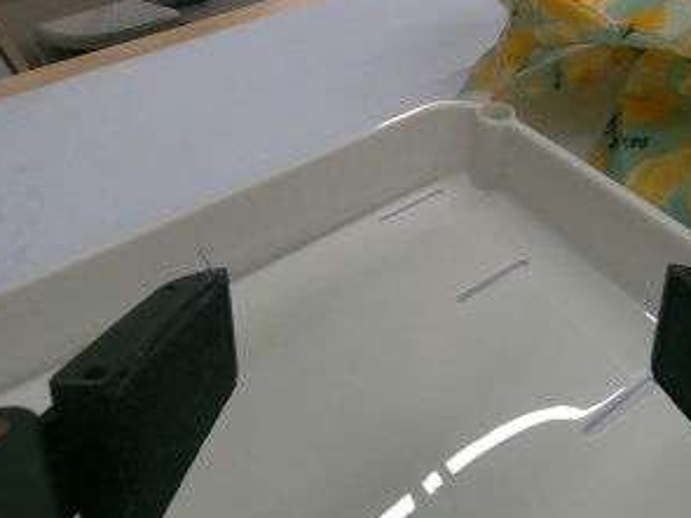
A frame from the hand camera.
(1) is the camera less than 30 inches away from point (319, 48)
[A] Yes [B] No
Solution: A
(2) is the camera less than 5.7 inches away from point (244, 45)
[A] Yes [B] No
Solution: B
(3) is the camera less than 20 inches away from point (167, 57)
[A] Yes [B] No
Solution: A
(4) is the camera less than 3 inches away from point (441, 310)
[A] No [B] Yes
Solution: A
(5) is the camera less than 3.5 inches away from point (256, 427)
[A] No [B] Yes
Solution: A
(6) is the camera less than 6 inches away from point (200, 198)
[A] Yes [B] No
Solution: B
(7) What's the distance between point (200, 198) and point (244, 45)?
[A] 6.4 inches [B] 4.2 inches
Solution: A
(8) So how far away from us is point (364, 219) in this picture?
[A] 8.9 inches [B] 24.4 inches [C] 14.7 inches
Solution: A
